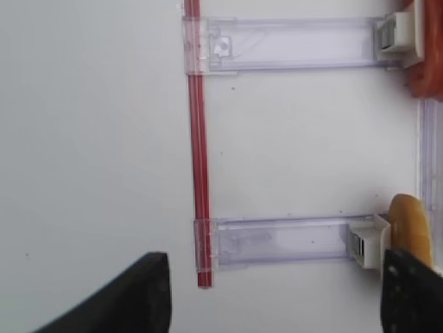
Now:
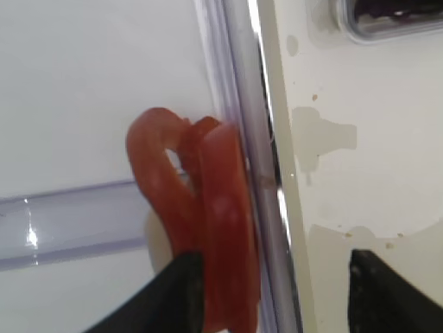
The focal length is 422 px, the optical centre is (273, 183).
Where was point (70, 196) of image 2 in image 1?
[314, 25]
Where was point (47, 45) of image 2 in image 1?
out of view
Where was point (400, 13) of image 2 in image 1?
out of view
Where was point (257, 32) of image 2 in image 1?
out of view
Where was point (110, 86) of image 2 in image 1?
out of view
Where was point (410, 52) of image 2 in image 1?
out of view
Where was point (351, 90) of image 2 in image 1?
out of view
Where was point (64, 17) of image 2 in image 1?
out of view
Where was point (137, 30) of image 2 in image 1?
out of view
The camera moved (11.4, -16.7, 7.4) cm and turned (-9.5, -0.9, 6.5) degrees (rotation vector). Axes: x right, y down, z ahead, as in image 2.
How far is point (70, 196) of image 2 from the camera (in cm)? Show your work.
In image 1: (314, 25)
Lens distortion: small
Without the rotation = (314, 25) rotated by (9.5, 0.9, -6.5) degrees = (300, -66)
Shift in y = -66 − 196 = -262 px
Pixels from centre = -66 − 183 = -249 px
Depth = (focal length × move down − pixels from centre × move ahead) ÷ shift = (422 × (-16.7) − (-249) × 7.4) ÷ (-262) = (-7047.4 − (-1842.6)) ÷ (-262) = -5204.8 ÷ (-262) = 19.9 cm
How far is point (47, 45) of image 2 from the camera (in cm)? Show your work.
In image 1: out of view, so can't triangulate
Depth by eye ≈ 18.1 cm
